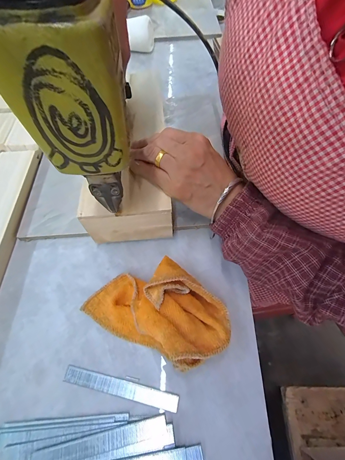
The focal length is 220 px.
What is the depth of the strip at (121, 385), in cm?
22.0
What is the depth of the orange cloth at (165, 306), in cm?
23.8
